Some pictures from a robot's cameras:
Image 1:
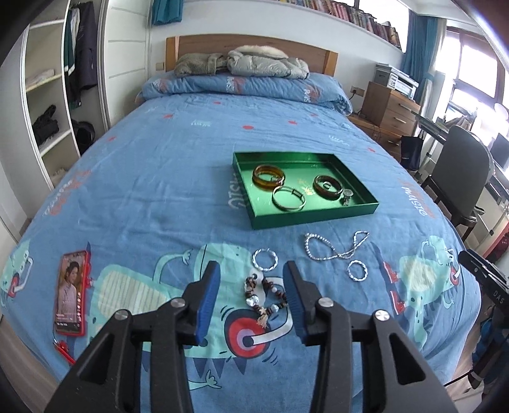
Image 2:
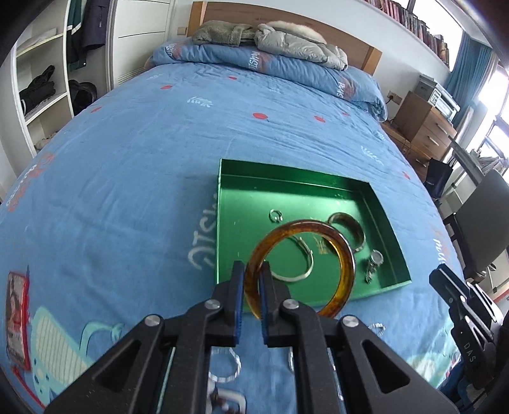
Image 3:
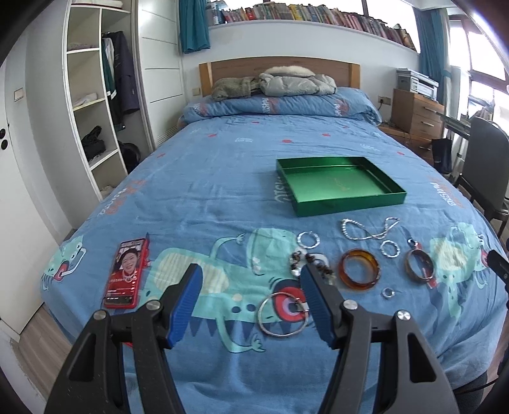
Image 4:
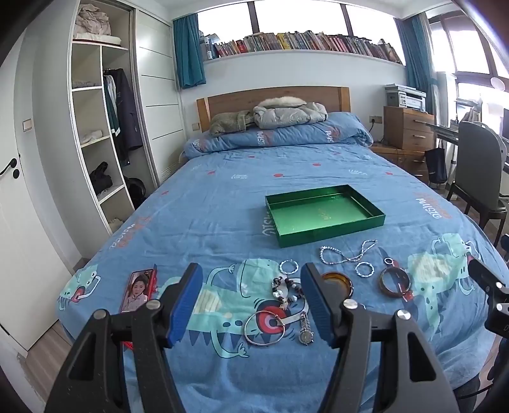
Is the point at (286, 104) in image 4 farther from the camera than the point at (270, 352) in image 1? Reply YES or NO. YES
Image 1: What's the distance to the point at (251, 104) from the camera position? 0.964 metres
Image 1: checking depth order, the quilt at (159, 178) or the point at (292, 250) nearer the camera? the point at (292, 250)
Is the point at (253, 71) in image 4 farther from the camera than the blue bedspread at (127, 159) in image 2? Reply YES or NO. YES
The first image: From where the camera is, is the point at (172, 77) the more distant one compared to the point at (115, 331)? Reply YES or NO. YES
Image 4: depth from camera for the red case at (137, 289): 0.379 metres
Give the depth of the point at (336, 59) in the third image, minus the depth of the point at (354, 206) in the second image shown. 0.967 metres
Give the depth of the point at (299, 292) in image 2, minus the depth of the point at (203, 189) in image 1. -0.171 metres
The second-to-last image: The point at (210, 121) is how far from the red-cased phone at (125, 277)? 1.208 metres
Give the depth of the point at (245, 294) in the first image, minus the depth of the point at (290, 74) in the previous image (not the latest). -0.958 metres
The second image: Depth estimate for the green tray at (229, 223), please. 0.261 metres
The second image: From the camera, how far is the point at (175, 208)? 0.256 metres
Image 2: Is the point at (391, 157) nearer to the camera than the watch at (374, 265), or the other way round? the watch at (374, 265)
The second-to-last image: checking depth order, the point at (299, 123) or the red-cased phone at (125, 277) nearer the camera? the red-cased phone at (125, 277)
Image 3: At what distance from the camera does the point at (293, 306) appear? 0.251 metres
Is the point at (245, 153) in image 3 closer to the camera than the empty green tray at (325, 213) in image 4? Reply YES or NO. NO
